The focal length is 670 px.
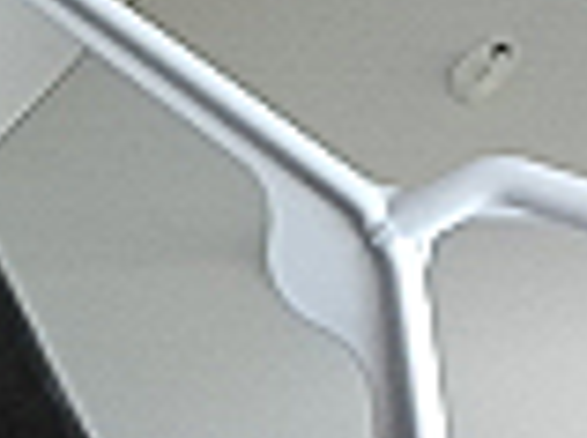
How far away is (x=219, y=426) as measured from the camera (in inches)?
14.42

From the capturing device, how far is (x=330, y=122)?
402 mm

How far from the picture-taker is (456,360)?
0.363m

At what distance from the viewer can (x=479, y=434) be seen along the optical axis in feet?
1.171

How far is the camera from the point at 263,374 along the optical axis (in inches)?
14.69

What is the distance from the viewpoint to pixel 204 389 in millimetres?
370

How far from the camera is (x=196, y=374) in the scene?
1.228 ft
